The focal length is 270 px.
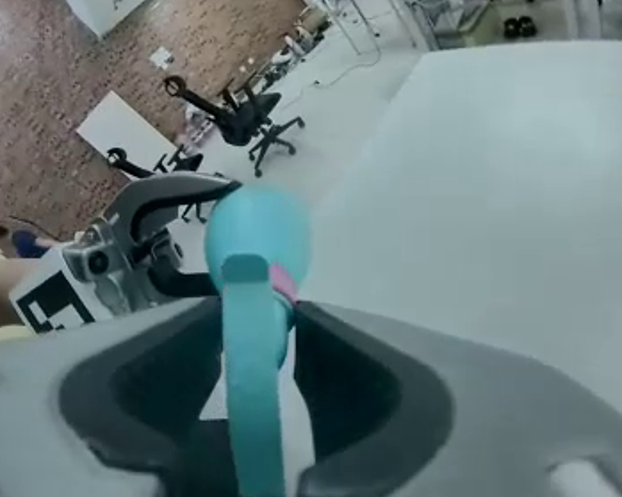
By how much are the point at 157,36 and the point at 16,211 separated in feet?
11.851

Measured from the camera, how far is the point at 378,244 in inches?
15.44

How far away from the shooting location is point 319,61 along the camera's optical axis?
2800 millimetres

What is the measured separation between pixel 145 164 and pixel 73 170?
3.793ft

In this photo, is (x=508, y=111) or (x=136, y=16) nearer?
(x=508, y=111)

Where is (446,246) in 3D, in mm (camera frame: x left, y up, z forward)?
(-168, -3, 333)

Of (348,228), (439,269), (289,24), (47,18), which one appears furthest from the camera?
(289,24)

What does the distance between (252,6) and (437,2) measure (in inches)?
145.78

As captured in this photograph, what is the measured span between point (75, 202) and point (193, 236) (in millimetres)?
2666

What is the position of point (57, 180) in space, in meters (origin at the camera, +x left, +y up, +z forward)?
(3.782, 0.777, 2.905)

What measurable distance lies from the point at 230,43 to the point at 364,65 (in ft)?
9.139

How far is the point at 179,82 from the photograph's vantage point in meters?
1.513

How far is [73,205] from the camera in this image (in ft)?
10.481

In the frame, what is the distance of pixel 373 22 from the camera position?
248.7cm

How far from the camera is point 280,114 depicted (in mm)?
2637

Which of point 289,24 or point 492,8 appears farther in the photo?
point 289,24

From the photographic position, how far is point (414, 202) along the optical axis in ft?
1.265

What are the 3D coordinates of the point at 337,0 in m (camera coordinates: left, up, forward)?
(-0.631, 3.963, 3.247)

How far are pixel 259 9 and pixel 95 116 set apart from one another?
132.03 inches

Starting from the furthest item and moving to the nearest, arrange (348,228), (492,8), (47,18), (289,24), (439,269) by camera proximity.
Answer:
(289,24), (47,18), (492,8), (348,228), (439,269)

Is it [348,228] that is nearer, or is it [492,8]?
[348,228]

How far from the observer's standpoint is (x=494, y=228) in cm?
30.4

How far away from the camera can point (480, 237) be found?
311mm
